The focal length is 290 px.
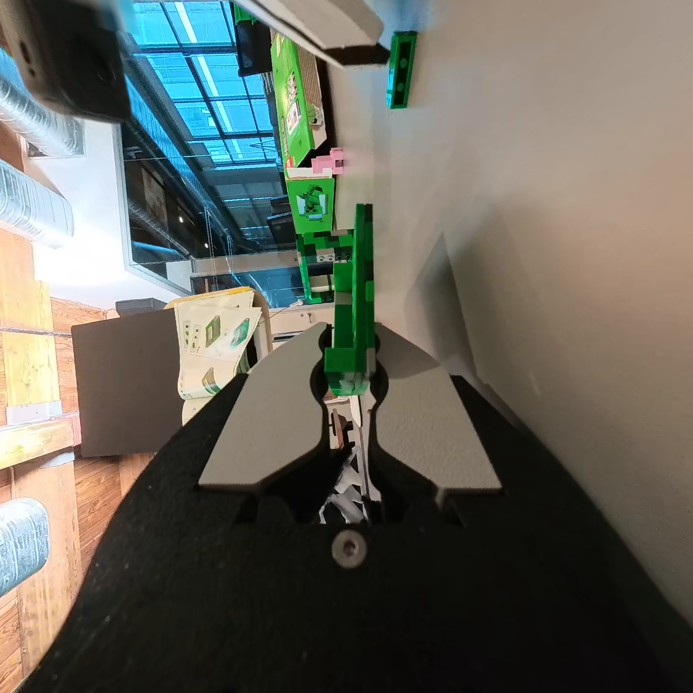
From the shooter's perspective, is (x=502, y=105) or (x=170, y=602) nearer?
(x=170, y=602)

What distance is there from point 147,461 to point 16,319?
7.167 feet

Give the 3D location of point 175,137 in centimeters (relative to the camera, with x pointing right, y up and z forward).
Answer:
(-254.3, 311.9, 433.6)

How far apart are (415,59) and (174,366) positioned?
2.010ft

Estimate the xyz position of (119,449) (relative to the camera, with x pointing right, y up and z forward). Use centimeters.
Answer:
(-47.6, -21.6, 61.0)

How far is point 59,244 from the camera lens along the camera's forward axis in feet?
8.211

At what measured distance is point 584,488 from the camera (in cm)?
6.5

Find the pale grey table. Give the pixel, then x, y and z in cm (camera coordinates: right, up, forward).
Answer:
(544, 187), at (4.5, 3.6, 6.6)

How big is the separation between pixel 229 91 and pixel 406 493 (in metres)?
5.805

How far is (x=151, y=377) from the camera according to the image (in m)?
0.594

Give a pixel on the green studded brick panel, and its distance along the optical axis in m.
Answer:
[356,292], 0.099 m

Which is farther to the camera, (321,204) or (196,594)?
(321,204)

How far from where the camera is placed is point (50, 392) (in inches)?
100.10

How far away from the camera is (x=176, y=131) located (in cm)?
433.2

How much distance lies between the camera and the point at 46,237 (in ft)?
7.783

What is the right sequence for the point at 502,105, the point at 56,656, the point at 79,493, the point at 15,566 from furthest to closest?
the point at 79,493 → the point at 15,566 → the point at 502,105 → the point at 56,656

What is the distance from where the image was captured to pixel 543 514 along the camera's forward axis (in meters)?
0.058

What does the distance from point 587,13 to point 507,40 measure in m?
0.025

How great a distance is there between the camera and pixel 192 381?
1.752 ft
